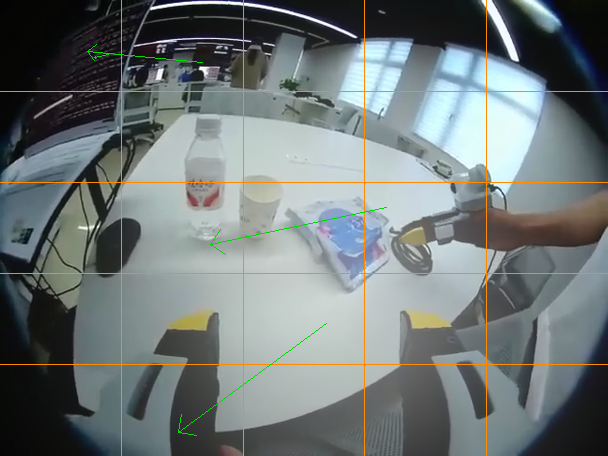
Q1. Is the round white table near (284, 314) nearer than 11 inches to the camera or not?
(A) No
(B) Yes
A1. B

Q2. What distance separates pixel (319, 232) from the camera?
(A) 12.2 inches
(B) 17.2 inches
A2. A

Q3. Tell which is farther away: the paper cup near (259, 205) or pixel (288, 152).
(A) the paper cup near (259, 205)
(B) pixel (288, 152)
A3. B

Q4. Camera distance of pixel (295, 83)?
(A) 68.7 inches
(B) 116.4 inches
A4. B

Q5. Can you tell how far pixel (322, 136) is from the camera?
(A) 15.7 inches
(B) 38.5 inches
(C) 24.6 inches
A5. B

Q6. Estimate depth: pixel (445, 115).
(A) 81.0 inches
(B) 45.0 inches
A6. A

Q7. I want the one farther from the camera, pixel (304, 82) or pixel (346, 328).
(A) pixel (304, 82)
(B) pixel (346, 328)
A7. A

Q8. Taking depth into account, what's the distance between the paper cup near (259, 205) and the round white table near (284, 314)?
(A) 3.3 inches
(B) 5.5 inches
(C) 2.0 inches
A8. B

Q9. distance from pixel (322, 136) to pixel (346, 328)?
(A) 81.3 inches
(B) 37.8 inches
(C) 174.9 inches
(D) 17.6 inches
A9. B

